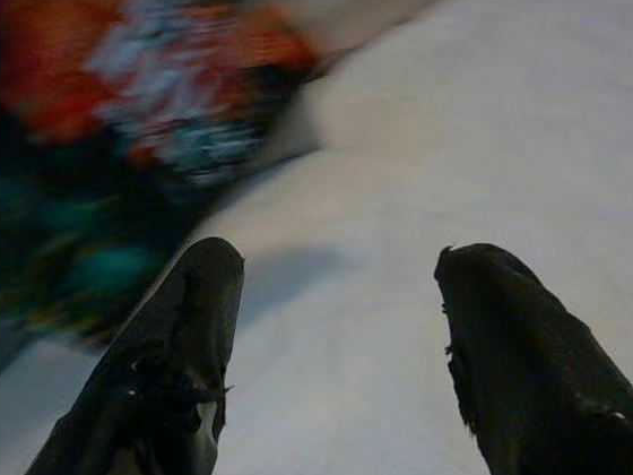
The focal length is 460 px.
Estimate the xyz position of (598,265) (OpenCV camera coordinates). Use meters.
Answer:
(0.200, 0.020, 0.326)

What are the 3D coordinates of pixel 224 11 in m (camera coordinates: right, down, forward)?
(-0.044, -0.107, 0.211)

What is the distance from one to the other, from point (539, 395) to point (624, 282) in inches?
12.04

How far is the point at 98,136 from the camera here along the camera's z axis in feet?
0.686

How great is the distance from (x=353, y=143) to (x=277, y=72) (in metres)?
0.259

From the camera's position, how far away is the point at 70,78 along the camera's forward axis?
0.194m

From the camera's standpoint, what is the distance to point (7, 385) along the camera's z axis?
1.056ft

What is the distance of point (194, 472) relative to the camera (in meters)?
0.069

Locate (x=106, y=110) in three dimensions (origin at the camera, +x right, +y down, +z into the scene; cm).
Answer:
(-9.7, -5.9, 20.6)

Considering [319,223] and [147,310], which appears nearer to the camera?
[147,310]

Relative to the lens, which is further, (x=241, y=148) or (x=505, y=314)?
(x=241, y=148)

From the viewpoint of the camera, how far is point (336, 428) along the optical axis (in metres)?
0.258

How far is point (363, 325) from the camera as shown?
0.306 m

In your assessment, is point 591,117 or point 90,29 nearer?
point 90,29

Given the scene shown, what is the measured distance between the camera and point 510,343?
2.77 inches

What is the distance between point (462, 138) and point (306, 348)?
0.293 metres

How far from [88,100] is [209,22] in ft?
0.217

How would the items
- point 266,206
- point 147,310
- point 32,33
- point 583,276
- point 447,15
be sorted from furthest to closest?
point 447,15 → point 266,206 → point 583,276 → point 32,33 → point 147,310

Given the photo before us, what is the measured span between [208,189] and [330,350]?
0.423 feet

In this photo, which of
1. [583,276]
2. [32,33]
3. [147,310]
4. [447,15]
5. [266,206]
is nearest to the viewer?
[147,310]

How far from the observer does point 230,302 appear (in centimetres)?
8.8

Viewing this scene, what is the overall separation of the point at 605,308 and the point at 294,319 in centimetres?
20.3

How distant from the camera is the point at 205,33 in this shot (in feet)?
0.693
